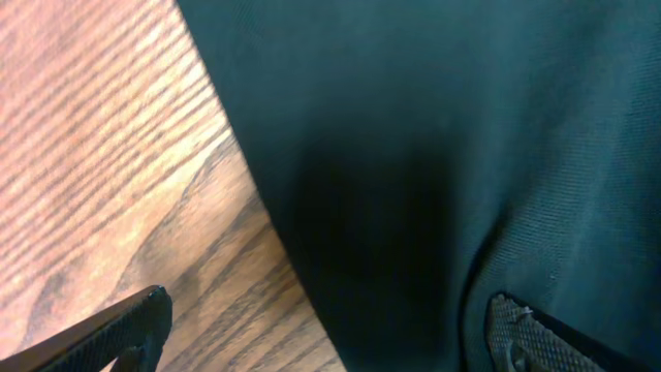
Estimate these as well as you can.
<question>Measure the sideways offset of the black fabric at (444, 120) from the jaws.</question>
<answer>Right 0.034 meters.</answer>
<question>how far forward must the claw go to be level with the black fabric at (444, 120)</question>
<answer>Approximately 0.028 meters.</answer>
